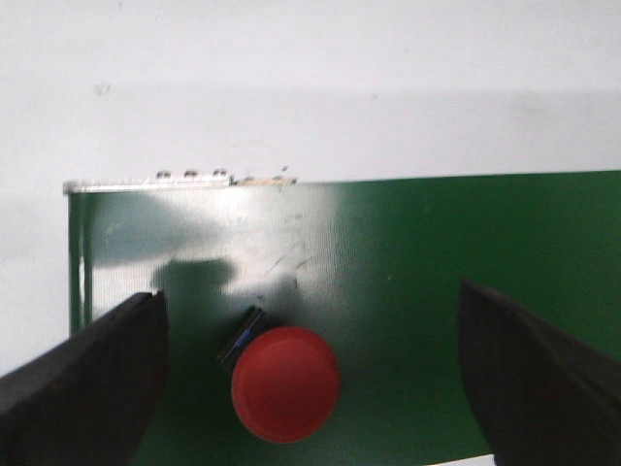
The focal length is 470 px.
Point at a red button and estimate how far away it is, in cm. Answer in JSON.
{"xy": [285, 374], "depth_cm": 17.4}
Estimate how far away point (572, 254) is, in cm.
27.7
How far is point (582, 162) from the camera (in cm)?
36.0
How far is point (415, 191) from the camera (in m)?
0.260
